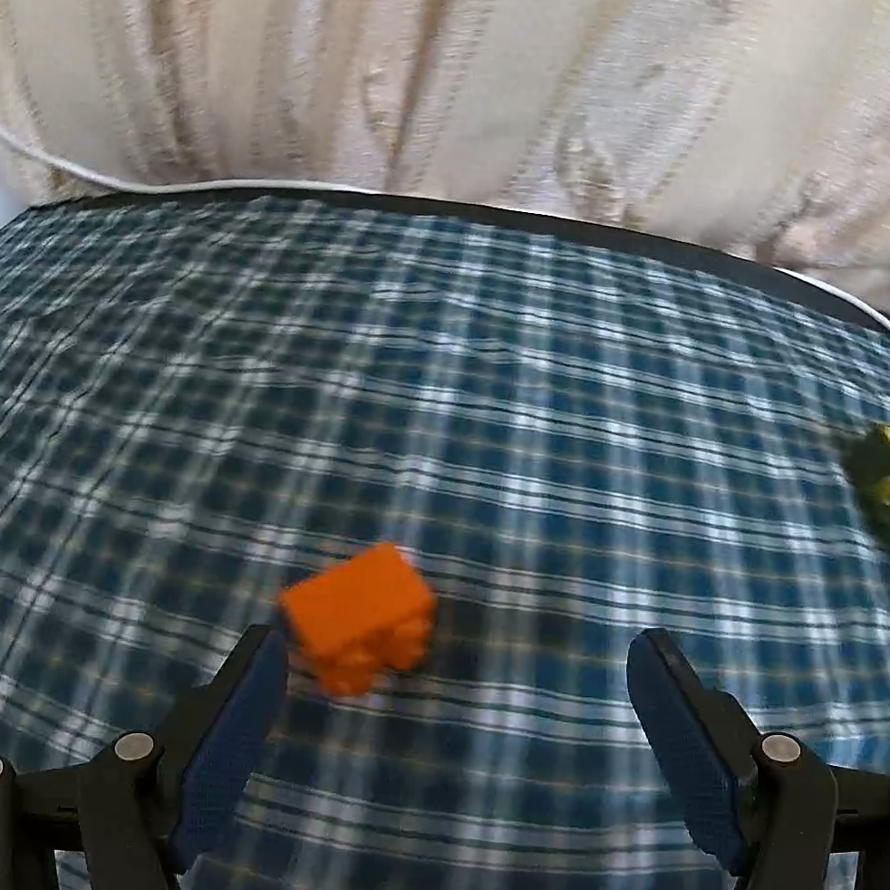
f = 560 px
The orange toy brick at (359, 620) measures 0.033 metres across.
